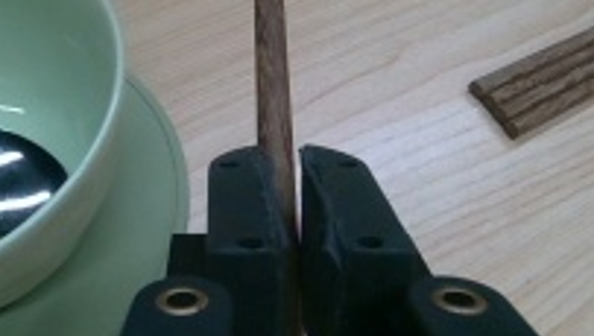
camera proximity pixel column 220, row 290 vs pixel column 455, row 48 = Pixel column 220, row 290
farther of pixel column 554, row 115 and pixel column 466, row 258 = Pixel column 554, row 115
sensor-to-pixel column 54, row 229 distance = 0.14 m
